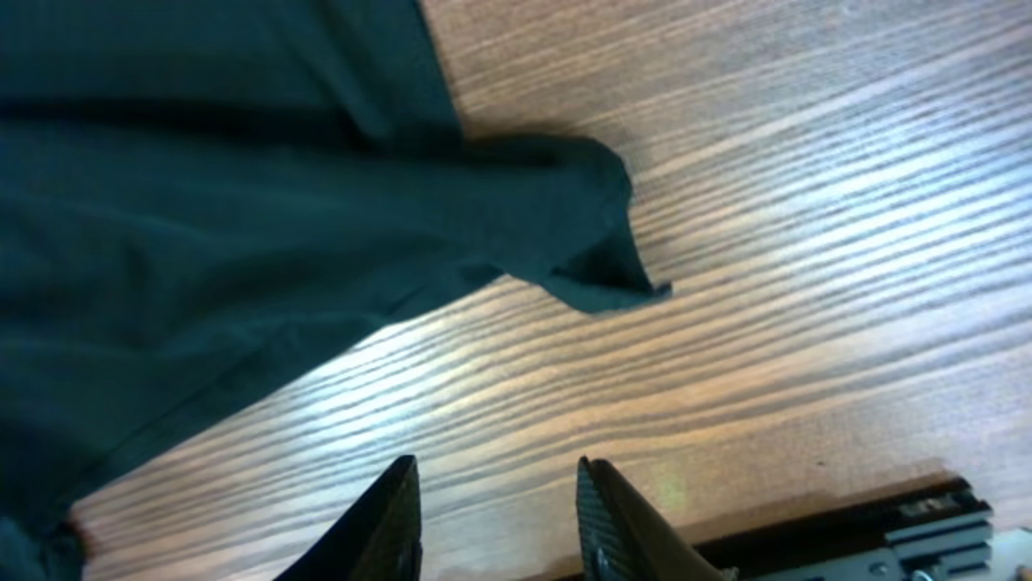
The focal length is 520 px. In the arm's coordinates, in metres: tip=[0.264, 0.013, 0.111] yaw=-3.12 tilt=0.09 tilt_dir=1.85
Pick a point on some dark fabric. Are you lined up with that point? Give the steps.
Dark fabric: pixel (255, 207)
Going straight down, the gripper lands at: (505, 230)
Gap right in the picture ≈ -0.094 m
Gap up in the picture ≈ 0.008 m
Picture right, in the arm's axes = (cos(yaw), sin(yaw)) = (cos(-3.12), sin(-3.12)) = (-1.000, -0.022)
Picture up, in the arm's axes = (-sin(yaw), cos(yaw)) = (0.022, -1.000)
Move = gap right · picture right + gap up · picture up = -0.094 · (-1.000, -0.022) + 0.008 · (0.022, -1.000) = (0.094, -0.006) m
Goal = tip + move = (0.264, 0.013) + (0.094, -0.006) = (0.358, 0.007) m
Length of the move = √(0.094² + (-0.006)²) = 0.094 m
Lined up (within 0.02 m)? 0.094 ≥ 0.02, so no
